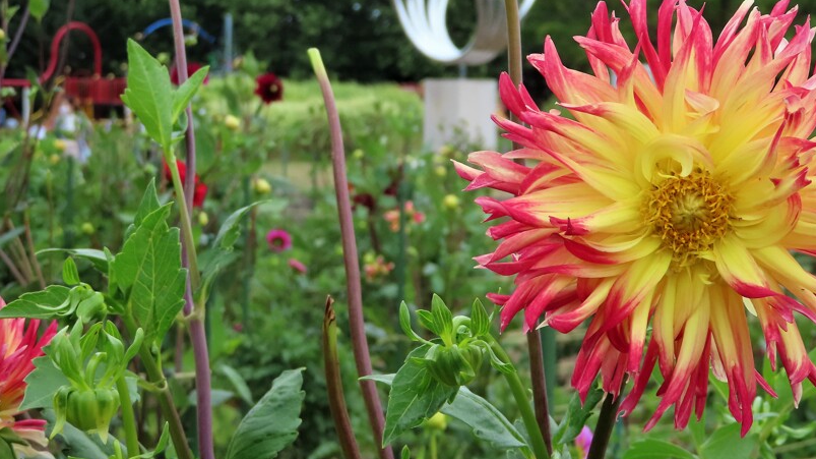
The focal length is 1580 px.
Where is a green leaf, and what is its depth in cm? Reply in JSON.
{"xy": [152, 275], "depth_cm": 71.3}
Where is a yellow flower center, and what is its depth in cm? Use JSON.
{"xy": [689, 213], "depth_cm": 74.7}
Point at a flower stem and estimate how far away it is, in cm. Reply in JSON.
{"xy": [187, 225], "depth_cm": 80.9}
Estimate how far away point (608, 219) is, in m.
0.73
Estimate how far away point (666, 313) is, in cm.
72.8
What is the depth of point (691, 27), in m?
0.74
